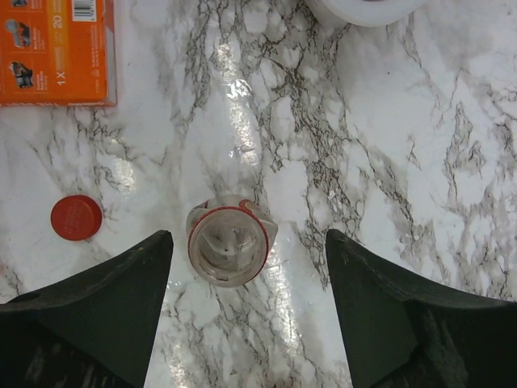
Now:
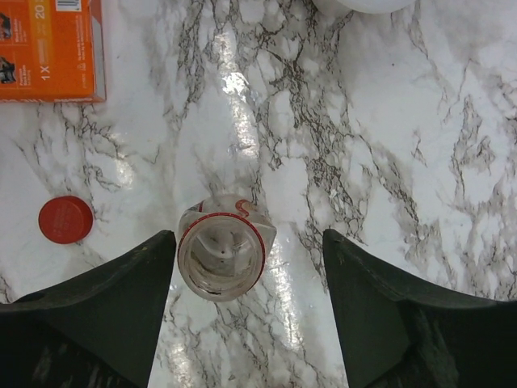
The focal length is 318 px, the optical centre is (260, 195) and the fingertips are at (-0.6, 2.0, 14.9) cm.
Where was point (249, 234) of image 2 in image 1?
[254, 227]
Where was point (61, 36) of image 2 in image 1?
[77, 44]
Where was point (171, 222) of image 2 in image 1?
[177, 221]
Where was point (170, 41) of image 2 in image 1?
[178, 49]
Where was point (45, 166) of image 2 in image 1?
[58, 167]
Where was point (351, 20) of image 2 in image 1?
[349, 31]
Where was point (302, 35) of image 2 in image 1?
[303, 44]
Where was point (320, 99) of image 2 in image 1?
[319, 104]
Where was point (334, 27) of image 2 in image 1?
[332, 38]
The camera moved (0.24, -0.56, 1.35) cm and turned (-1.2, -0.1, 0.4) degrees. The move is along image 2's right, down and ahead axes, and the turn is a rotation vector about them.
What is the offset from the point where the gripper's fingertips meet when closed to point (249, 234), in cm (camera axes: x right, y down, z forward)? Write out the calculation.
Same point in image 1: (254, 227)
Lens distortion: small
With the camera's turn undone = (254, 227) rotated by (1.2, 0.1, -0.4) degrees = (255, 220)
Shift in y = 220 - 234 = -14 px
Pixels from centre = 220 - 195 = 25 px
Depth = (focal length · move down - pixels from centre · move ahead) / shift = (318 · (-0.56) - 25 · 1.35) / (-14) = (-178.08 - 33.75) / (-14) = -211.83 / (-14) = 15.1 cm
Right of the camera = (x - centre x) · depth / focal length = (249 - 260) · 15.1 / 318 = -0.5 cm
Down from the camera = (y - centre y) · depth / focal length = (234 - 195) · 15.1 / 318 = 1.9 cm
From the fingertips = (right, down, depth) - fingertips = (-0.5, 1.9, 15.1) - (-0.6, 2.0, 14.9) = (0.1, -0.1, 0.2) cm
Between the fingers? yes
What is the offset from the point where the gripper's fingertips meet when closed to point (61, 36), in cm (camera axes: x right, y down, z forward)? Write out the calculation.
Same point in image 1: (77, 44)
Lens distortion: small
With the camera's turn undone = (77, 44) rotated by (1.2, 0.1, -0.4) degrees = (75, 37)
Shift in x = 75 - 61 = 14 px
Pixels from centre = 75 - 260 = -185 px
Depth = (focal length · move right - pixels from centre · move ahead) / shift = (318 · 0.24 - (-185) · 1.35) / 14 = (76.32 - (-249.75)) / 14 = 326.07 / 14 = 23.3 cm
Right of the camera ≈ -14.8 cm
Down from the camera ≈ -11.8 cm
From the fingertips = (right, down, depth) - fingertips = (-14.8, -11.8, 23.3) - (-0.6, 2.0, 14.9) = (-14.2, -13.8, 8.4) cm
Between the fingers? no
